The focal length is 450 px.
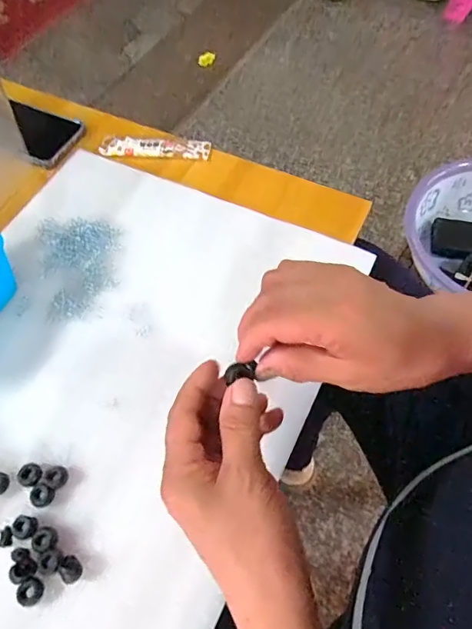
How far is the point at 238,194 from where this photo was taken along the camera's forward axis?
1.806 ft

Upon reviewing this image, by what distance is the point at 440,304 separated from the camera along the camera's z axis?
0.927 ft

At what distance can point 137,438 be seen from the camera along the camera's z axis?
37.6 centimetres

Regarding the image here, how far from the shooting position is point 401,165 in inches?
45.54

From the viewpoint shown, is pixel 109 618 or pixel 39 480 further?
pixel 39 480

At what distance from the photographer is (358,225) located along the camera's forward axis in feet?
1.722

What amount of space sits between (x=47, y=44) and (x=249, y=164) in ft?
3.449

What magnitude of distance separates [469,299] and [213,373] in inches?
6.83

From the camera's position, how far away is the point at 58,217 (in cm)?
49.2

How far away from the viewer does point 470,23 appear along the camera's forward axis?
1.324 meters

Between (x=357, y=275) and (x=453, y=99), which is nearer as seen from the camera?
(x=357, y=275)

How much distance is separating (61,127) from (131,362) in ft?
1.148

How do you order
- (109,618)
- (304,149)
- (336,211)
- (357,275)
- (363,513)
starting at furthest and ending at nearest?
(304,149)
(363,513)
(336,211)
(109,618)
(357,275)

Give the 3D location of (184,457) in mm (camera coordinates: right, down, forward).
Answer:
(-28, 78, 245)

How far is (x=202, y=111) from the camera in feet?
4.195

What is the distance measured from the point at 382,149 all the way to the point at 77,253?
37.16 inches

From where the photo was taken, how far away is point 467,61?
131.4cm

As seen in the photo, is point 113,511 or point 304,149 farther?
point 304,149

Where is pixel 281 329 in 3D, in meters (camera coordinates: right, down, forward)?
(0.025, 0.008, 0.244)

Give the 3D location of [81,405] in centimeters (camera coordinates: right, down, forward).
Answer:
(-13.3, 7.9, 38.8)

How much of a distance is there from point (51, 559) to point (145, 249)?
285 mm

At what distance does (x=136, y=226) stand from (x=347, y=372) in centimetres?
31.0

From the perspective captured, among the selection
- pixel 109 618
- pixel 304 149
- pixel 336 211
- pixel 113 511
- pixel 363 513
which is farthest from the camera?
pixel 304 149
